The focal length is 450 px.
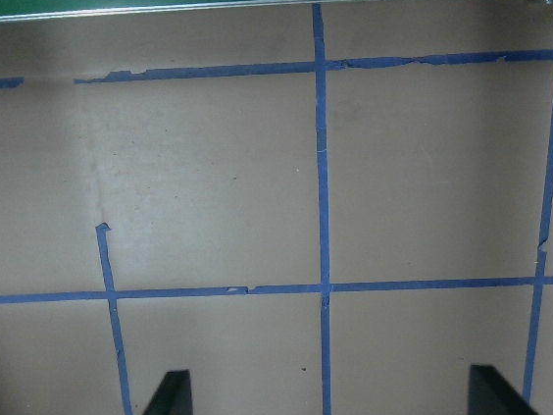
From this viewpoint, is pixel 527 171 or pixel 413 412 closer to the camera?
pixel 527 171

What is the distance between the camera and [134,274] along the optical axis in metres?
0.520

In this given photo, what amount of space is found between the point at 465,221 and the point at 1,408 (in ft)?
1.980

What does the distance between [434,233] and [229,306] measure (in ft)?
0.800

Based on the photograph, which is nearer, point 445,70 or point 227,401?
point 445,70

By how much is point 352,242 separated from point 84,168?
0.980ft

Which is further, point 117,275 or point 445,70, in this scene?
point 117,275

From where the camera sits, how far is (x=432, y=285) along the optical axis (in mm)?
501

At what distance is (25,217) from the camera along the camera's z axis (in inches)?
20.11

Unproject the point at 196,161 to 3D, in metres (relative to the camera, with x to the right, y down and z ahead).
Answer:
(-0.084, -0.049, 0.484)

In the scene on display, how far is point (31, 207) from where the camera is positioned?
507 mm

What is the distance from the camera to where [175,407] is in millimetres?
127

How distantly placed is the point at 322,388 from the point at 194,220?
252 millimetres

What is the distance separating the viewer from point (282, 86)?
459 millimetres

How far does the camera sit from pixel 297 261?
504 mm

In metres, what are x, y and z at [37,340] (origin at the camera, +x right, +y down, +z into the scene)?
(-0.284, 0.159, 0.548)

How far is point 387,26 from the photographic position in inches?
17.30

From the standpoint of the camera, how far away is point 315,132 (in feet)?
1.537

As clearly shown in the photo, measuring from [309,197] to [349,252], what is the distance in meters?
0.076

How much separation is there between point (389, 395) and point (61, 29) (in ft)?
1.769

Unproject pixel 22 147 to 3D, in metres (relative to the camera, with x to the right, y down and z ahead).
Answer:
(-0.269, -0.063, 0.492)
